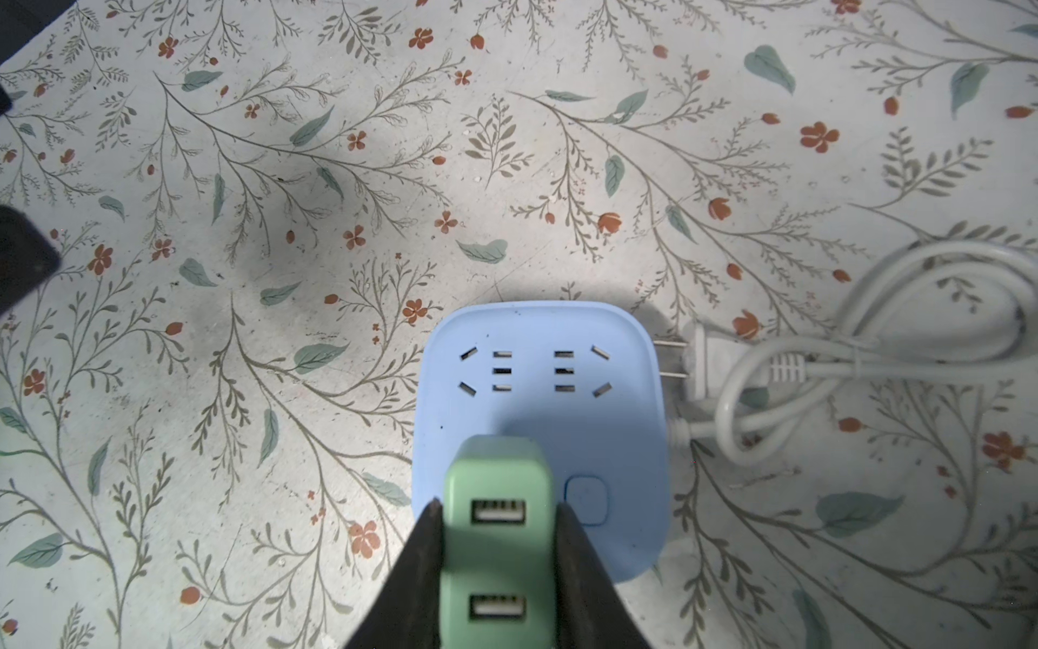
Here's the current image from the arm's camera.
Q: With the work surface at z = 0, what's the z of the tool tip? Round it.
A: approximately 7 centimetres
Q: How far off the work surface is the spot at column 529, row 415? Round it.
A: approximately 3 centimetres
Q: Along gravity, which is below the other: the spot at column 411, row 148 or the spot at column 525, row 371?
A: the spot at column 411, row 148
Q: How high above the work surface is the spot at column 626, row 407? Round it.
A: approximately 3 centimetres
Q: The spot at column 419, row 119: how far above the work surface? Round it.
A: approximately 0 centimetres
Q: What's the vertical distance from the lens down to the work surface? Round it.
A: approximately 18 centimetres
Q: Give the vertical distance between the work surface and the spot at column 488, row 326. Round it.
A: approximately 3 centimetres
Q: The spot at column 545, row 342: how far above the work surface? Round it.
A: approximately 3 centimetres
